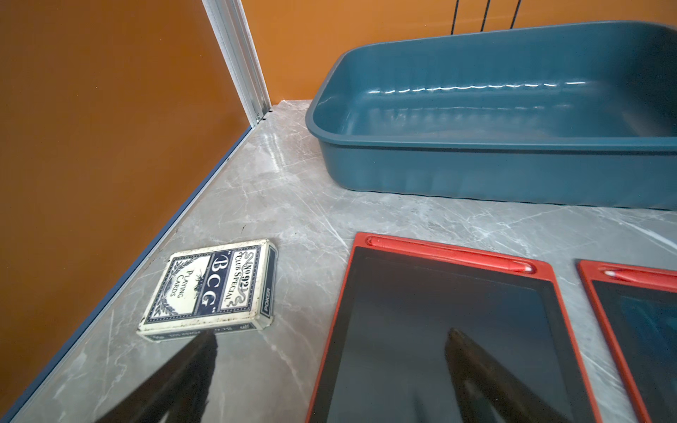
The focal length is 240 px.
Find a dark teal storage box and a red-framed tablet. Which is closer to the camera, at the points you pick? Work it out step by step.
Dark teal storage box: at (534, 115), depth ≈ 29.0 cm
Red-framed tablet: at (438, 306), depth ≈ 16.5 cm
Depths: 16.5 < 29.0
Closer: red-framed tablet
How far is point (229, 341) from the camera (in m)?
0.171
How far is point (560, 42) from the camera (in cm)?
29.2
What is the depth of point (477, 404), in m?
0.082
